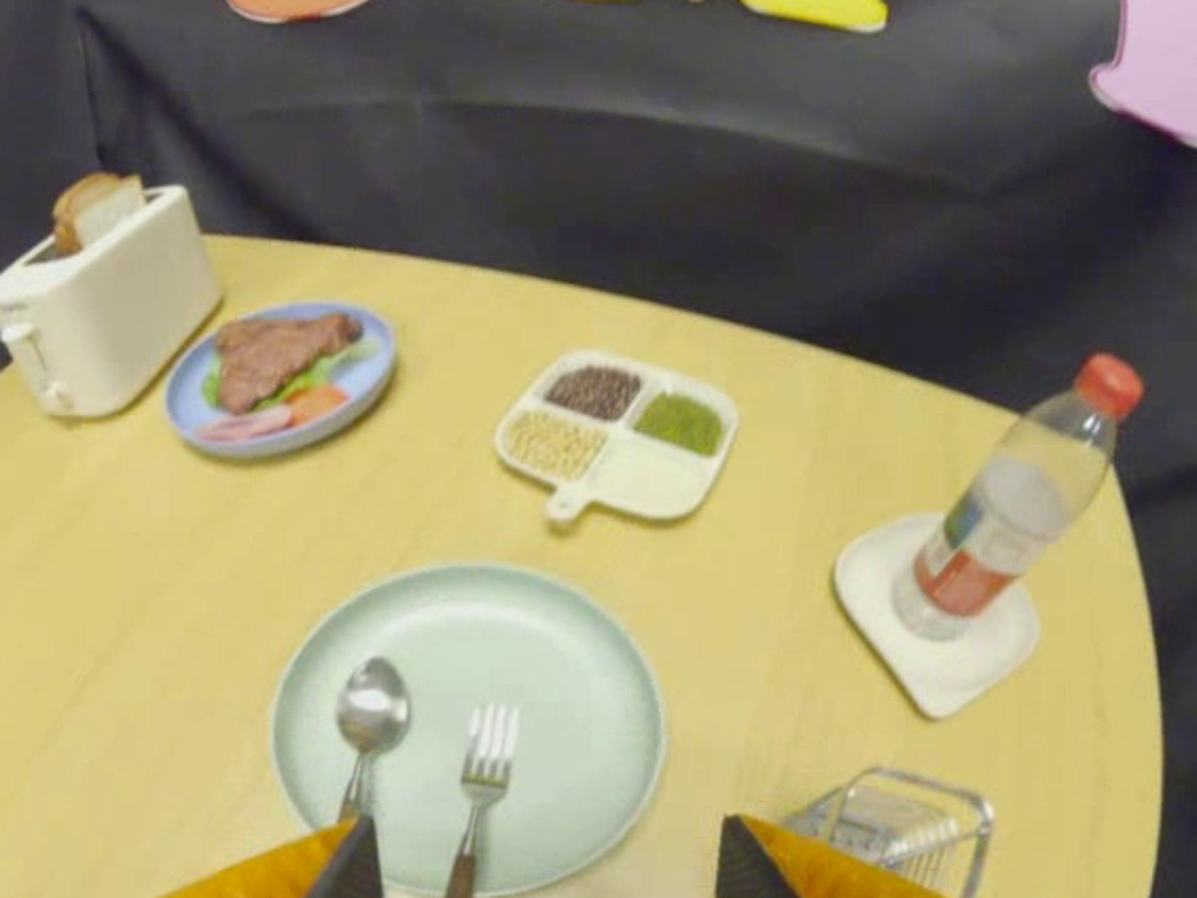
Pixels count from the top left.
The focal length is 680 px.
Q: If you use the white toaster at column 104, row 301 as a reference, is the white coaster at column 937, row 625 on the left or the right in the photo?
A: right
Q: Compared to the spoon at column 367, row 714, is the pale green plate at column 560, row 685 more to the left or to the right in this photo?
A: right
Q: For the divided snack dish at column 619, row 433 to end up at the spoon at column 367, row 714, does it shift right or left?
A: left
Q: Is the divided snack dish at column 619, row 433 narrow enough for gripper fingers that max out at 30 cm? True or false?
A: true
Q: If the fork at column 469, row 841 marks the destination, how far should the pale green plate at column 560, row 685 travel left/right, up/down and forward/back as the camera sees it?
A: 4.2 cm to the left, then 7.3 cm down, then 7.1 cm back
